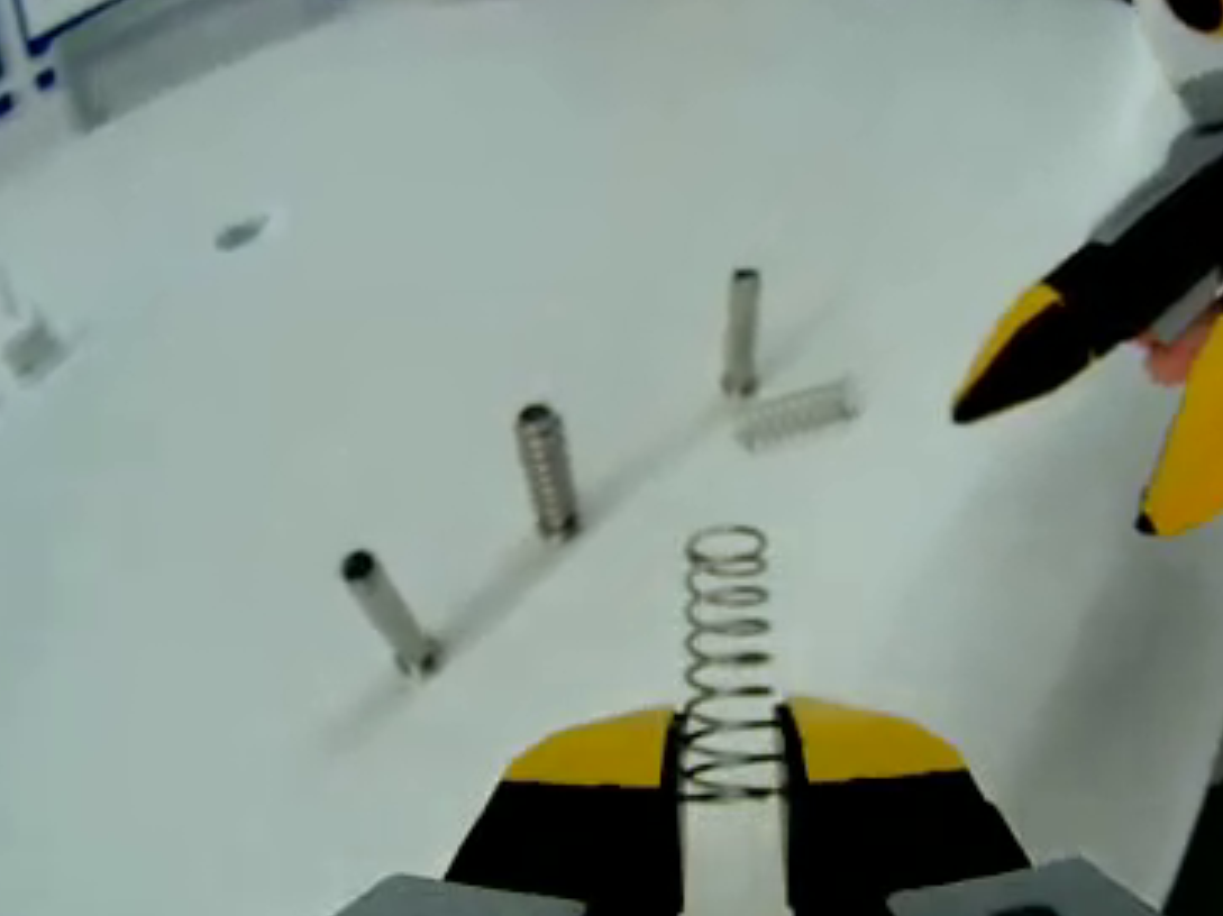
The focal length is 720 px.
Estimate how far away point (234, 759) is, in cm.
17.2
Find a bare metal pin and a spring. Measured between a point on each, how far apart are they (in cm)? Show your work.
Bare metal pin: at (742, 328), depth: about 28.2 cm
Spring: at (779, 419), depth: about 28.6 cm
Offset across the image: about 3.9 cm
Depth offset = 28.6 - 28.2 = 0.4 cm
Straight-line distance = sqrt(offset across the image^2 + depth offset^2) = sqrt(3.9^2 + 0.4^2) = 3.9 cm
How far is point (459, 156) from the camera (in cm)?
48.0
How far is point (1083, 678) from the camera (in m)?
0.20
